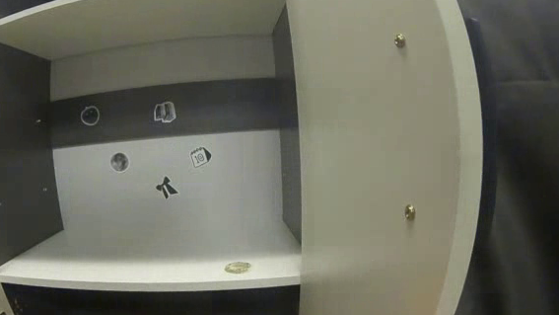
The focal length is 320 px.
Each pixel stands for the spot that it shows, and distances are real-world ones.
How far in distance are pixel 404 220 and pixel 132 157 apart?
0.587 meters

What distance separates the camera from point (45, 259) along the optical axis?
14.75 inches

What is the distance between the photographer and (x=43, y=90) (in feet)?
1.714

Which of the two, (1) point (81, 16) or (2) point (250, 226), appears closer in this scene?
(1) point (81, 16)

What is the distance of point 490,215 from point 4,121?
3.932 ft

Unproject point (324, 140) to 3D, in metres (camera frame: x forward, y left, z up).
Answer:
(0.262, -0.038, 0.016)

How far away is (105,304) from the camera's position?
1.620 feet

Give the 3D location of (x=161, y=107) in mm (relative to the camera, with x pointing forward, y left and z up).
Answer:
(608, 239, 124)

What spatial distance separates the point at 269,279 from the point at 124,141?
1.472 ft

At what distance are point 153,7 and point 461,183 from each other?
1.646ft

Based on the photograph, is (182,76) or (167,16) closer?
(167,16)

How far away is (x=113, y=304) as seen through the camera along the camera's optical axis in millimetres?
499

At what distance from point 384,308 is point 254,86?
565 millimetres

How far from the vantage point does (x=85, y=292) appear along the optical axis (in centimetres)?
49.9

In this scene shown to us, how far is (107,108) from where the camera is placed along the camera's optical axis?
587 mm

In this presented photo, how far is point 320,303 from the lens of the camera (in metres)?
0.267

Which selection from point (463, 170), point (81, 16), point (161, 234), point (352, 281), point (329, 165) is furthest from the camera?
point (161, 234)

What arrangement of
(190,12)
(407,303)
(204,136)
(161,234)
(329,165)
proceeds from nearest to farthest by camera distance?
(407,303), (329,165), (190,12), (161,234), (204,136)

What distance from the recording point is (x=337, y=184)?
0.771 feet

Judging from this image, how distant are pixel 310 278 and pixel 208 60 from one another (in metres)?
0.522

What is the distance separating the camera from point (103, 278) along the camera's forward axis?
1.067 ft

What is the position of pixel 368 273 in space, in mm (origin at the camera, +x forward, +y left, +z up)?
(177, -57, -78)

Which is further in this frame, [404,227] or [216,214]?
[216,214]
